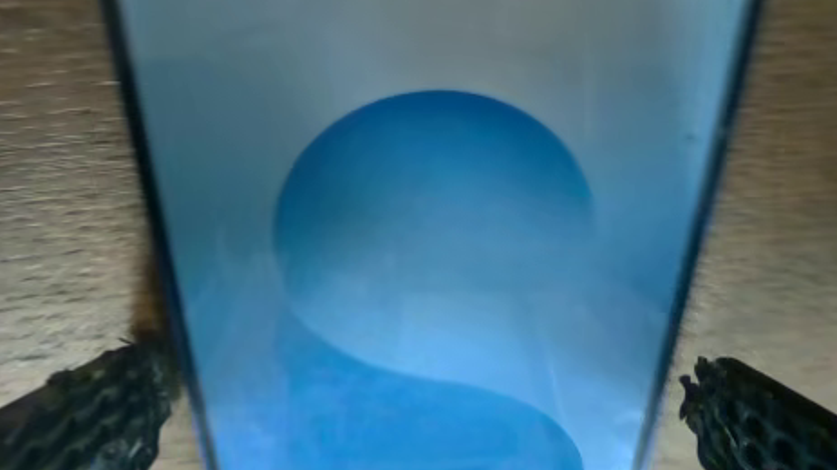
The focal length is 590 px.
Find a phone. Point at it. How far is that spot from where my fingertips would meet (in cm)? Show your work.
Where the fingertips would meet: pixel (432, 384), depth ~ 9.5 cm
Phone: pixel (431, 33), depth ~ 7.4 cm
Forward = object depth - fingertip depth = 7.4 - 9.5 = -2.1 cm
Right of the fingertips ~ 0.0 cm
Down from the fingertips ~ -5.2 cm
Straight-line distance = sqrt(forward**2 + right**2 + down**2) = sqrt((-2.1)**2 + 0.0**2 + (-5.2)**2) = 5.6 cm
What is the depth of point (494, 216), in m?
0.085
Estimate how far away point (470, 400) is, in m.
0.098
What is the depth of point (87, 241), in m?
0.087
